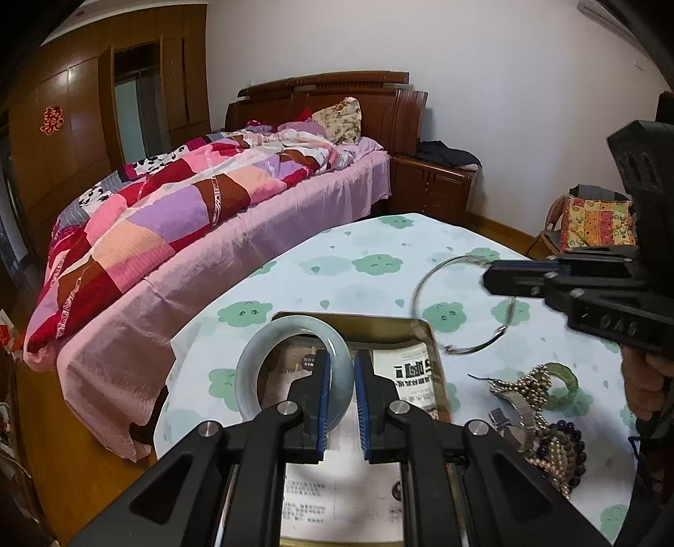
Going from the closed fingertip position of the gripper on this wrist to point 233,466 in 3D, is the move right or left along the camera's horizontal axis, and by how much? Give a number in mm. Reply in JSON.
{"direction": "left", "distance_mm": 34}

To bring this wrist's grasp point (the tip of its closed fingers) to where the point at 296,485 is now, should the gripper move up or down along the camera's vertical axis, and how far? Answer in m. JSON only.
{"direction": "down", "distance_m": 0.114}

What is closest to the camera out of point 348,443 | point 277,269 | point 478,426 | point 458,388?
point 478,426

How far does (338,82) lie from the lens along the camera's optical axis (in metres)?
1.513

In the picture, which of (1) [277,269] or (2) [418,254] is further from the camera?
(2) [418,254]

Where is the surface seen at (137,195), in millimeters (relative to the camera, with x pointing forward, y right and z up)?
(711, -765, 361)

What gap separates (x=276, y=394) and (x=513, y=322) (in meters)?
0.296

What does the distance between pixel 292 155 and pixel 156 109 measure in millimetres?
2542

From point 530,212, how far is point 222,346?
2041 mm

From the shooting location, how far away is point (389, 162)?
1.495 meters

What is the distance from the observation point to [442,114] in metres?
1.418

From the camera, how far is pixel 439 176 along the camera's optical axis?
137.2 centimetres

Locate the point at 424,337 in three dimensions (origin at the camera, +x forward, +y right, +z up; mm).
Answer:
(237, 82, -46)

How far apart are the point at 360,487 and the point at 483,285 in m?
0.173

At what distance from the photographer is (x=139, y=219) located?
23.47 inches

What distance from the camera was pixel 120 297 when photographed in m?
0.511

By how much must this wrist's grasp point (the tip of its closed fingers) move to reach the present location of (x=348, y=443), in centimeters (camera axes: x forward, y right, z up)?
(5.5, 0.7, -9.1)

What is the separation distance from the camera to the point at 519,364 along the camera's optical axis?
9.33 inches

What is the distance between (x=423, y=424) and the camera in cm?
7.0

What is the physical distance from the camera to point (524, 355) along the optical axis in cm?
24.4

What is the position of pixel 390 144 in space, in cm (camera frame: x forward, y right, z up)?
(152.8, 34.2, 97.8)

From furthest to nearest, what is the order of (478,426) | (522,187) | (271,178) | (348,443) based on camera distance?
(522,187)
(271,178)
(348,443)
(478,426)

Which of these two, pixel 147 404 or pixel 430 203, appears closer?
pixel 147 404

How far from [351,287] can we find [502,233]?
1.865 metres

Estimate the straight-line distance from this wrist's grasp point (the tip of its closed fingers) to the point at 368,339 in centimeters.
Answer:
13.4

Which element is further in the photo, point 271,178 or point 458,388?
point 271,178

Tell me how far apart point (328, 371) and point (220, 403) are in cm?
15.9
